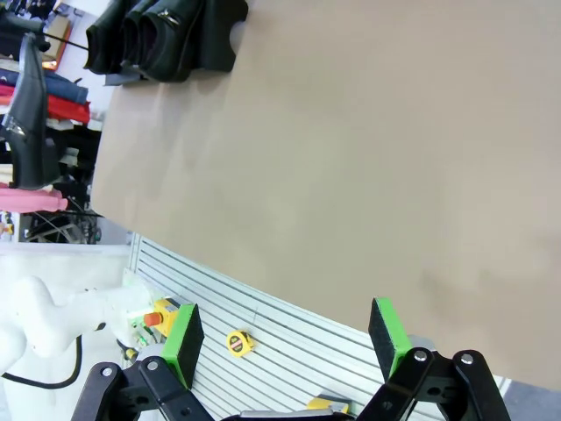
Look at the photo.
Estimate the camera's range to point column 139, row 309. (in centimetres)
Looks like 81.7 cm.

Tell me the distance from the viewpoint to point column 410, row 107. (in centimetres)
That's 38.8 cm.

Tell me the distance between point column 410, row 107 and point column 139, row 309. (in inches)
It's about 32.4 in.

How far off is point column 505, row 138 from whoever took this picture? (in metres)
Roughly 0.319 m from the viewpoint.

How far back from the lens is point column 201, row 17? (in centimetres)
Roughly 49.4 cm.

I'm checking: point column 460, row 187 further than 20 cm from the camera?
yes

